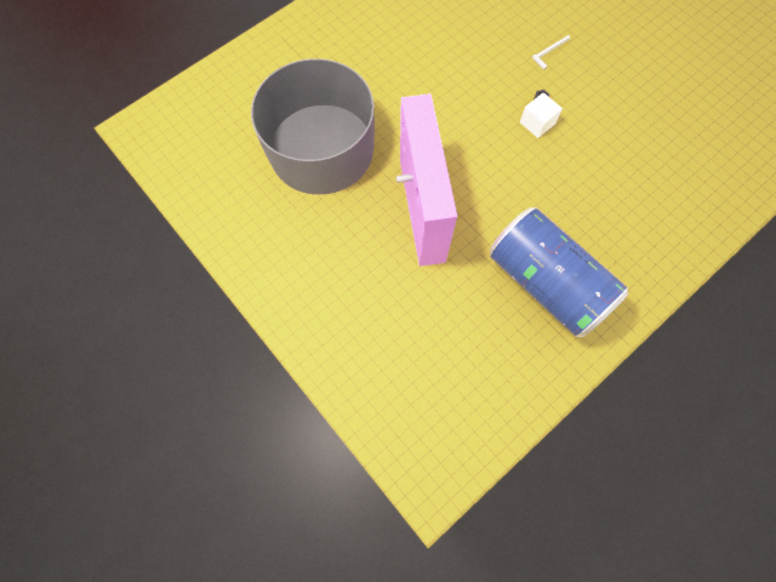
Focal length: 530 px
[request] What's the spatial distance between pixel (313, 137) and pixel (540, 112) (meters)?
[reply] 0.255
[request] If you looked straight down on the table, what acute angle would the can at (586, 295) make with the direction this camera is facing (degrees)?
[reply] 41
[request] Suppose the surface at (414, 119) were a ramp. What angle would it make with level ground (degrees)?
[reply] 0
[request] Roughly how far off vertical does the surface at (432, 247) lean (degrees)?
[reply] 0
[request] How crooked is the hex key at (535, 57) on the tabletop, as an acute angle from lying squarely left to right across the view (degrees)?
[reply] 35
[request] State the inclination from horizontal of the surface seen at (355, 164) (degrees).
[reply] 88
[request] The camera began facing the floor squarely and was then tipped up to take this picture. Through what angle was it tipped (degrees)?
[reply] 19
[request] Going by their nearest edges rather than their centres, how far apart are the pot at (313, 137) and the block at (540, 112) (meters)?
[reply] 0.169
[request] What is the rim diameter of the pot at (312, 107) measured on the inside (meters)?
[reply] 0.121
